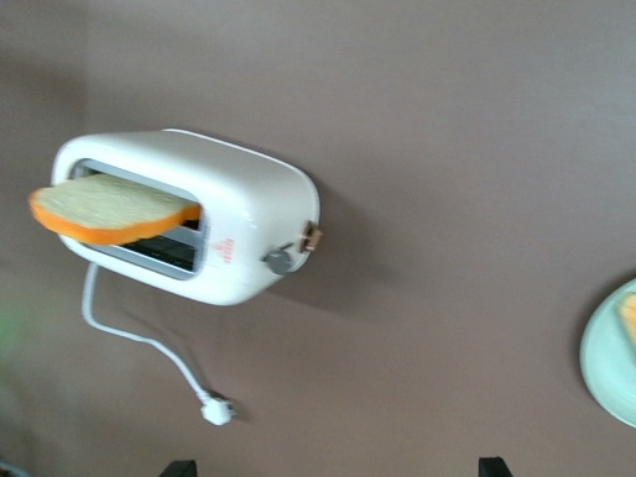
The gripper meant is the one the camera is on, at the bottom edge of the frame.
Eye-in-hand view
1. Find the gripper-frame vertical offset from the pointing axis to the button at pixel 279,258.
0.047 m up
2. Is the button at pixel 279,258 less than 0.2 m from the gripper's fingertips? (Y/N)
N
